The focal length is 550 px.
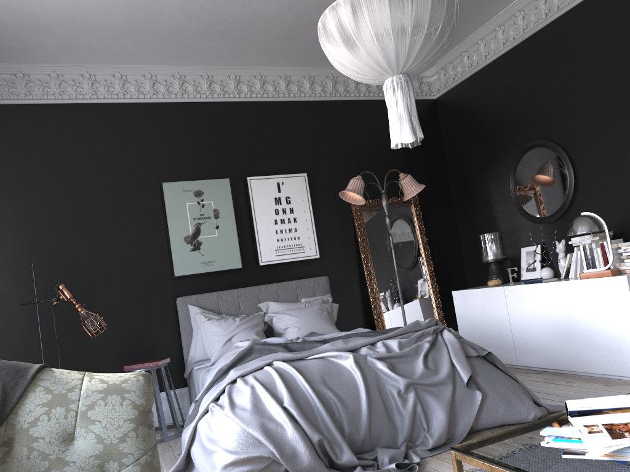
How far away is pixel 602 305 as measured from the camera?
470 cm

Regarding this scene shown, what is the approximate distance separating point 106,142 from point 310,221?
2462mm

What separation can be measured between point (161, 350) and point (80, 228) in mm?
1539

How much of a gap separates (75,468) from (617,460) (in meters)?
1.62

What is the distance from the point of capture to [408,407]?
362 centimetres

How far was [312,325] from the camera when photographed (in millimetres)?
5671

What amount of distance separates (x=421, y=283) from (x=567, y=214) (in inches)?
77.8

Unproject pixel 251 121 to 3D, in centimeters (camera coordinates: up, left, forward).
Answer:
(151, 76, 657)

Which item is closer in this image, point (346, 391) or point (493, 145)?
point (346, 391)

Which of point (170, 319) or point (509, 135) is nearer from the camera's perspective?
point (170, 319)

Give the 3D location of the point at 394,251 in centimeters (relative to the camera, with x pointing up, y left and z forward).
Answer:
(-5, -92, 628)

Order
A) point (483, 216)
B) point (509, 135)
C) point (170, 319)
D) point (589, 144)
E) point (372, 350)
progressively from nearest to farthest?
point (372, 350), point (589, 144), point (170, 319), point (509, 135), point (483, 216)

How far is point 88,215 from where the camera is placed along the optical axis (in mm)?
5763

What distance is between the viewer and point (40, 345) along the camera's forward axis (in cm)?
544

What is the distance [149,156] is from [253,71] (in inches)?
64.2

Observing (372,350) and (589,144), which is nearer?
(372,350)

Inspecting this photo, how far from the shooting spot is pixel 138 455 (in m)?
1.86

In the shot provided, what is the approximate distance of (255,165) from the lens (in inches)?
256

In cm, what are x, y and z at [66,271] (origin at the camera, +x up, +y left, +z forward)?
(-26, 256, 561)

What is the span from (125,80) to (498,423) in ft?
16.7

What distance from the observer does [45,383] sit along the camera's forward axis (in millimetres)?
1898

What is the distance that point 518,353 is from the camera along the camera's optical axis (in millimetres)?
5713

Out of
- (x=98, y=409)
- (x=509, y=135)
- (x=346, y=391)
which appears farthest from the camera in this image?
(x=509, y=135)
